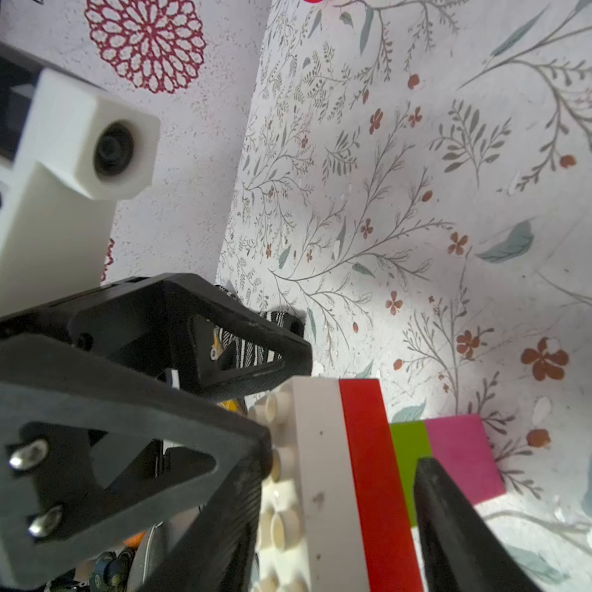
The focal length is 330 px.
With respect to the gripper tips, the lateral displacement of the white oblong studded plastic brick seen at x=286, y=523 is 1.5 cm left.
